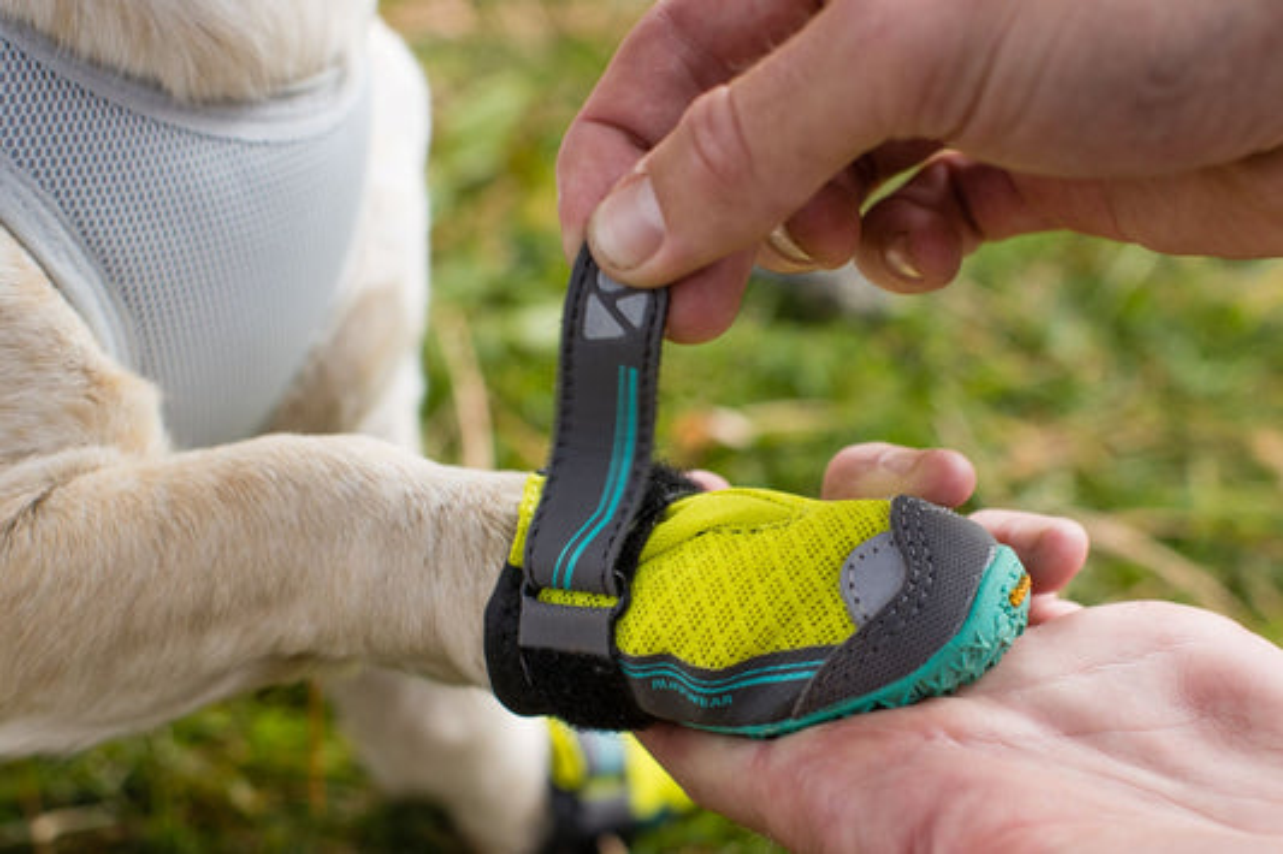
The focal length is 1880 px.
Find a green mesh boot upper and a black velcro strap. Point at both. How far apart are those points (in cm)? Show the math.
Green mesh boot upper: at (805, 607), depth ≈ 33.1 cm
Black velcro strap: at (588, 513), depth ≈ 34.8 cm
Difference in the image plane ≈ 4.2 cm
Depth difference = 34.8 − 33.1 = 1.7 cm
Distance = √(difference in the image plane² + depth difference²) = √(4.2² + 1.7²) = 4.5 cm
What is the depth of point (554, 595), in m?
0.343
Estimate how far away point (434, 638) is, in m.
0.363
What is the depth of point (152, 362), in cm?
38.5
